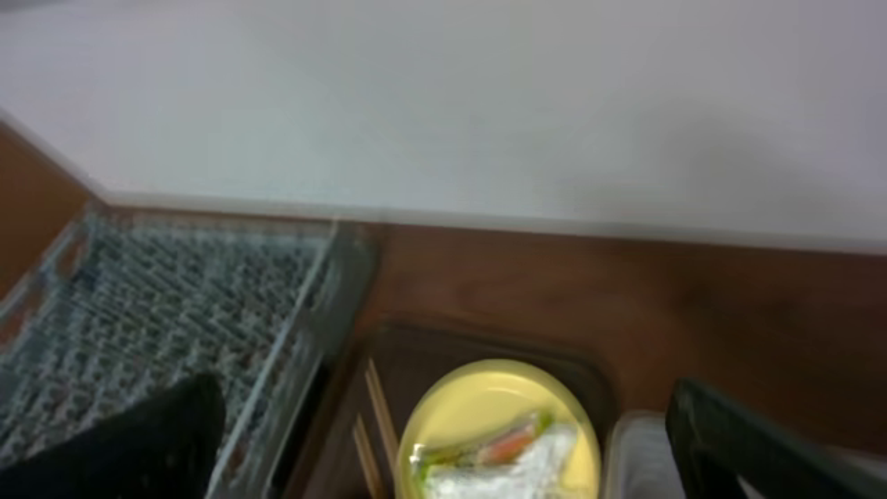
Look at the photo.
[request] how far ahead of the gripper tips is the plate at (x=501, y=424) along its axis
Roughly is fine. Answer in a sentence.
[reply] Moving straight along its axis, the tool tip reaches the level of the plate at (x=501, y=424) after 27 centimeters.
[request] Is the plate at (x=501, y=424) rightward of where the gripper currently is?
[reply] Yes
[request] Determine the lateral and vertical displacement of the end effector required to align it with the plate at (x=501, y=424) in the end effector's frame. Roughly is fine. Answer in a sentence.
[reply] The sideways and vertical offset from the gripper's axis to the plate at (x=501, y=424) is 6 centimeters right and 28 centimeters down.
